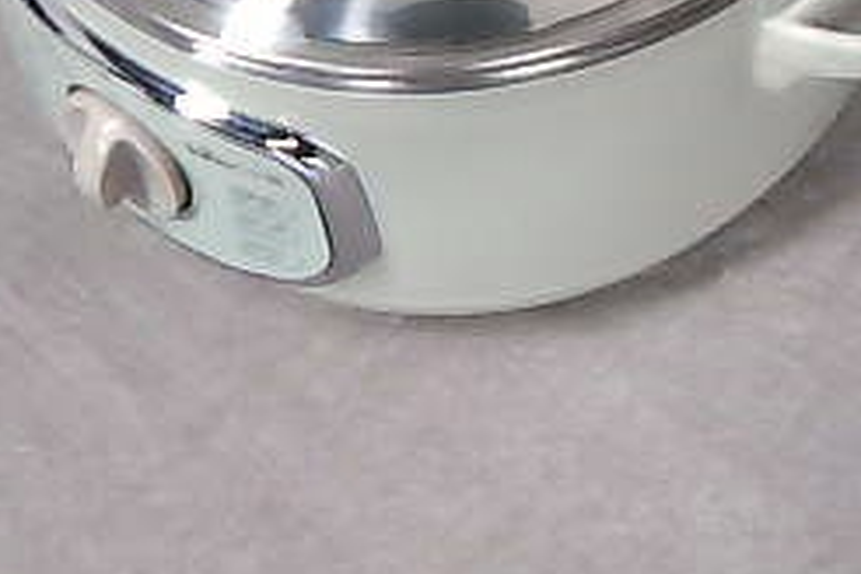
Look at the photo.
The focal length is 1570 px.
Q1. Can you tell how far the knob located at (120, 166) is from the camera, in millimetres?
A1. 383 millimetres.

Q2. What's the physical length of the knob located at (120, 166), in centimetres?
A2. 3.8 centimetres.

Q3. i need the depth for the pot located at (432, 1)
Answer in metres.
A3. 0.448 metres.

